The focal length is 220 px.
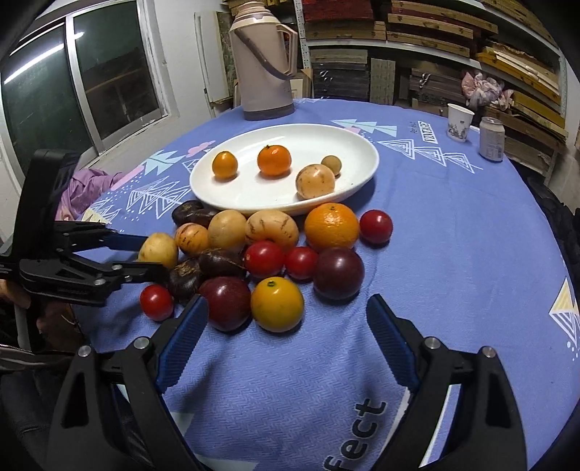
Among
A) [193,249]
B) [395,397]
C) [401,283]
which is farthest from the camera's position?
[193,249]

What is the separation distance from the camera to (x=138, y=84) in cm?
97.2

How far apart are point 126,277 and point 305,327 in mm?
145

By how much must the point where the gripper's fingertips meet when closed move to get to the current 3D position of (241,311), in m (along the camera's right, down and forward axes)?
(-0.032, 0.013, 0.015)

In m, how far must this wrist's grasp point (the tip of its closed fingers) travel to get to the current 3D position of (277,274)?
0.044

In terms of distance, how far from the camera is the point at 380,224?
7.22 inches

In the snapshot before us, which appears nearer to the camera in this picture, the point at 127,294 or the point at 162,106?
the point at 127,294

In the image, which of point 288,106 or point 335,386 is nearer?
point 335,386

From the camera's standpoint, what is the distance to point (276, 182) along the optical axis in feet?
0.931

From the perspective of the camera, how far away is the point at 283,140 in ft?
1.222

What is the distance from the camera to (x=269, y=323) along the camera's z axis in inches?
5.41

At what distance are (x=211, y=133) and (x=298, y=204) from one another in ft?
1.592

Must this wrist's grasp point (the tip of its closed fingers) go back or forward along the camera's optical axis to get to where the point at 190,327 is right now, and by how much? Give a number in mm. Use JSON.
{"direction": "back", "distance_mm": 39}

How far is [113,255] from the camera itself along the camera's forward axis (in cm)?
23.3

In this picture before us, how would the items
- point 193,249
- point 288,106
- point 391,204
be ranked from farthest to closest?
point 288,106, point 391,204, point 193,249

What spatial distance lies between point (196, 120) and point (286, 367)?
1.712 m

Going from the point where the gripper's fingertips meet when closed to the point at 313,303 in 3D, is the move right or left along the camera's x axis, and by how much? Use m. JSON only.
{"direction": "right", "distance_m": 0.019}

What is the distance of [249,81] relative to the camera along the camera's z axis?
19.47 inches

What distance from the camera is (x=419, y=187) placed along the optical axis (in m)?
0.257

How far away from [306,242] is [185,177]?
0.270 m

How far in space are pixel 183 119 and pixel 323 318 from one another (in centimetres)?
164.1

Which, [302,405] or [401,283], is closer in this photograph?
[302,405]

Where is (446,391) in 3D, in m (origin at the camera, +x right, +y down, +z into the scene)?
(0.050, 0.048, 0.043)

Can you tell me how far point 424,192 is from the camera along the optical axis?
0.248m

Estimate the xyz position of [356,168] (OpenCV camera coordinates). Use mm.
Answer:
(93, -94, 278)

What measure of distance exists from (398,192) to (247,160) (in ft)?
0.766

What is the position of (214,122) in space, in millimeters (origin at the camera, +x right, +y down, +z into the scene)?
(-229, -372, 616)
